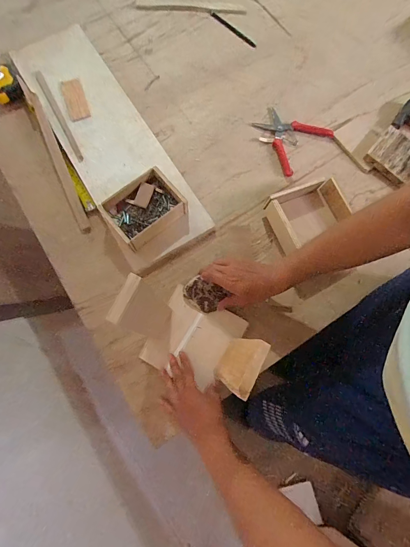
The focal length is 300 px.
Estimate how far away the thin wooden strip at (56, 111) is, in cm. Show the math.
Endpoints: (36, 71), (82, 161)
Actual span ≈ 23.2 cm
Span in pixels = √((82 − 36)² + (161 − 71)²) = 101 px
Depth = focal length × actual span ÷ span in pixels = 300 × 23.2 ÷ 101 = 68.9 cm
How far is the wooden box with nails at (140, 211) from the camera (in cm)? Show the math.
Endpoints: (114, 236), (175, 188)
Actual span ≈ 15.8 cm
Span in pixels = √((175 − 114)² + (236 − 188)²) = 78 px
Depth = focal length × actual span ÷ span in pixels = 300 × 15.8 ÷ 78 = 60.8 cm
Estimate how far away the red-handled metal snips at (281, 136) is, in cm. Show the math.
Endpoints: (250, 124), (293, 173)
Actual span ≈ 15.0 cm
Span in pixels = √((293 − 250)² + (173 − 124)²) = 65 px
Depth = focal length × actual span ÷ span in pixels = 300 × 15.0 ÷ 65 = 69.2 cm
